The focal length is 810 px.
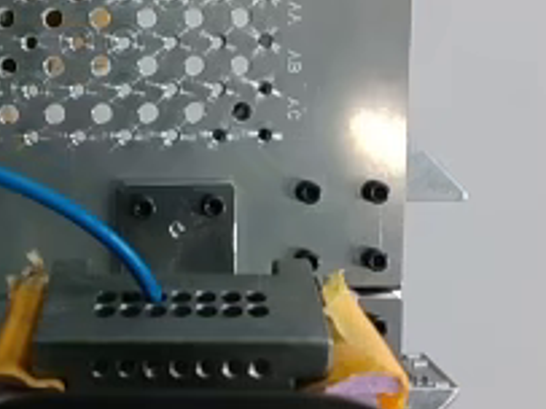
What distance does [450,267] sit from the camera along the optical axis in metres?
0.398

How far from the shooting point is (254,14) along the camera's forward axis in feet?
1.128

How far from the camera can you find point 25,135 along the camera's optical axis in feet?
1.100

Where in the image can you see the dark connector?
(184,316)

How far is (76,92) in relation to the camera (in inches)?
13.27

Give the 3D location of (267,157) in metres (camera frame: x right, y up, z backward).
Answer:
(-0.002, 0.020, -0.354)

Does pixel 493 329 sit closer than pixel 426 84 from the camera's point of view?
No

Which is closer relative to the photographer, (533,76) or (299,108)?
(299,108)

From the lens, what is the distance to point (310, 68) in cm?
35.1

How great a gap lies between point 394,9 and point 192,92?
9.2cm

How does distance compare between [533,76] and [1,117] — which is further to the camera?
[533,76]

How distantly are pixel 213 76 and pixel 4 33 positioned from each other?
0.296ft

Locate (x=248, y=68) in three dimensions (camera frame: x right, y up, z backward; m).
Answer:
(-0.010, 0.058, -0.347)

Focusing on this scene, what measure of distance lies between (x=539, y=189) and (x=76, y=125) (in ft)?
0.709

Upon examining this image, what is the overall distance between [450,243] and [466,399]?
0.278 feet

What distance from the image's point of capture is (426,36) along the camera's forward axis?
0.376 metres

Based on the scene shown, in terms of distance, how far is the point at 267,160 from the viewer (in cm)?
35.4

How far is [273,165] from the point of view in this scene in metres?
0.354
